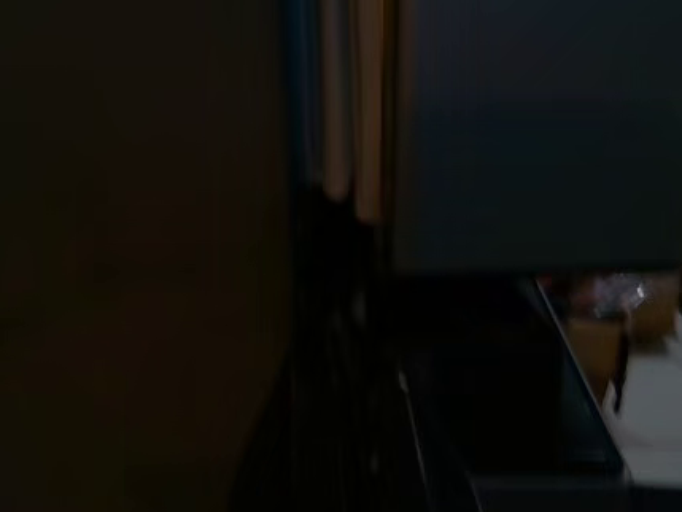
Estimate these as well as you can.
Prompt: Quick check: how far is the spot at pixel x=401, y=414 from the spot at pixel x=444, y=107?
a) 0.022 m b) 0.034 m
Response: b

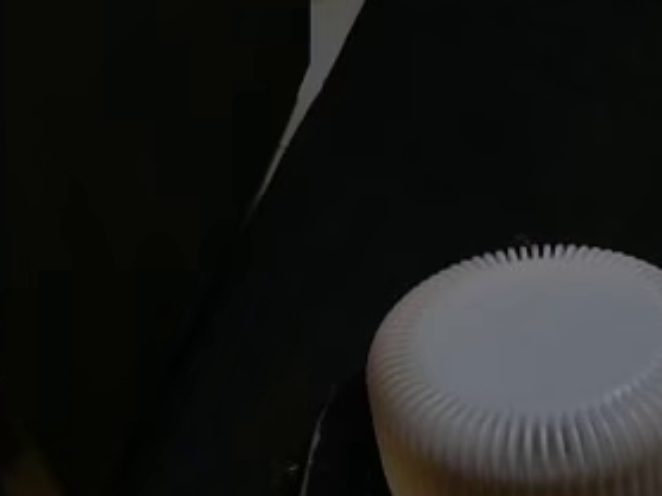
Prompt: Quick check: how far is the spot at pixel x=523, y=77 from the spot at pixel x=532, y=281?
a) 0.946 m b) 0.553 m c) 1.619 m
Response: a

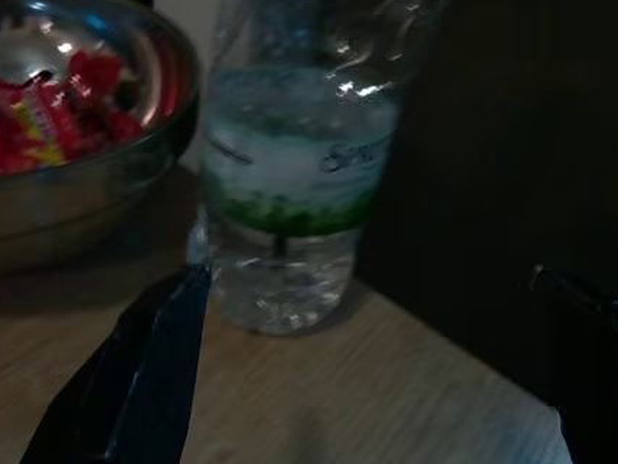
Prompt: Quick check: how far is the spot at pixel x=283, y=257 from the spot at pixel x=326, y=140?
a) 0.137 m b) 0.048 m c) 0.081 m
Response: b

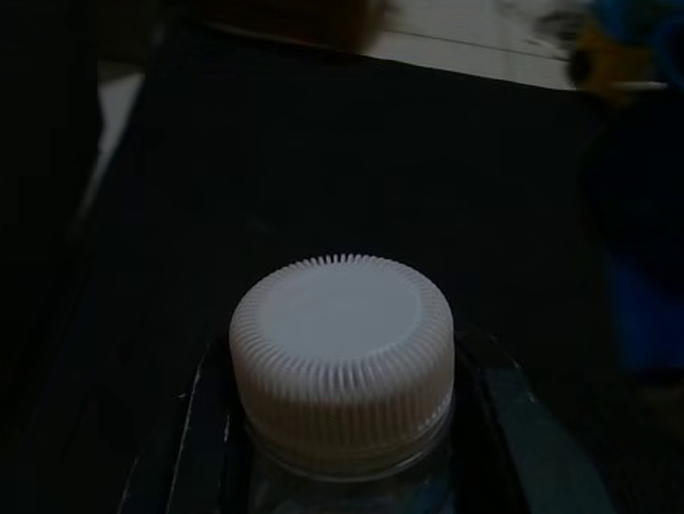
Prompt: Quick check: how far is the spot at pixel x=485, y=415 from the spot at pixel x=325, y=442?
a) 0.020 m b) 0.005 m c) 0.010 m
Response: a

